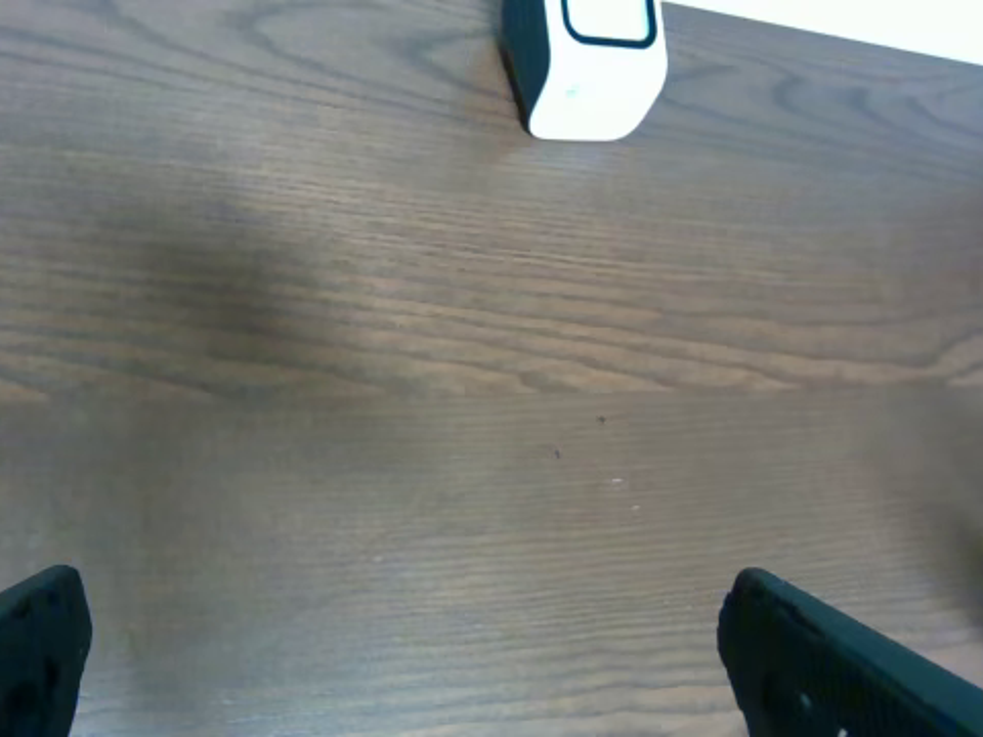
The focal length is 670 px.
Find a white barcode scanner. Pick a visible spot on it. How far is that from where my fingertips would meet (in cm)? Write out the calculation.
Where the fingertips would meet: pixel (397, 605), depth ≈ 9.5 cm
White barcode scanner: pixel (584, 44), depth ≈ 40.5 cm
Ahead = object depth - fingertip depth = 40.5 - 9.5 = 31.0 cm
Right of the fingertips ≈ 11.1 cm
Down from the fingertips ≈ -23.3 cm
Straight-line distance = √(ahead² + right² + down²) = √(31.0² + 11.1² + (-23.3)²) = 40.3 cm
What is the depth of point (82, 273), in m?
0.33
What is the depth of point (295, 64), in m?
0.42
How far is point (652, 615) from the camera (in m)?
0.35
